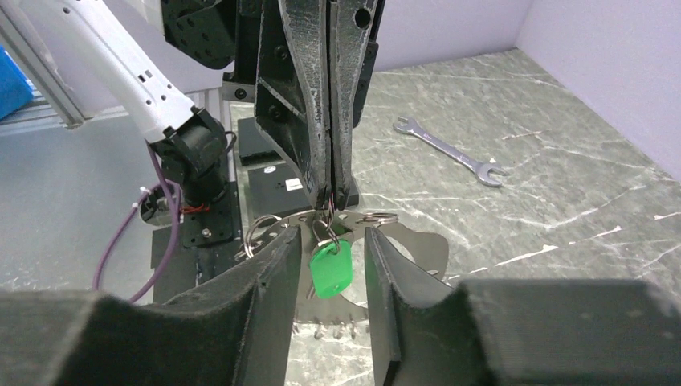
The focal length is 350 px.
Prompt: width of the green key more than 5cm? Format: JSON
Response: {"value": false}

Prompt: Relative to the green key at pixel (329, 263), how far left/right, up/down and forward/back is the wrench at pixel (407, 128), using the camera's directions? I need it in centimetres. Positive means left and up and forward. Format: JSON
Response: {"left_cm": -12.2, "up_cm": 15.2, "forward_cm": 49.4}

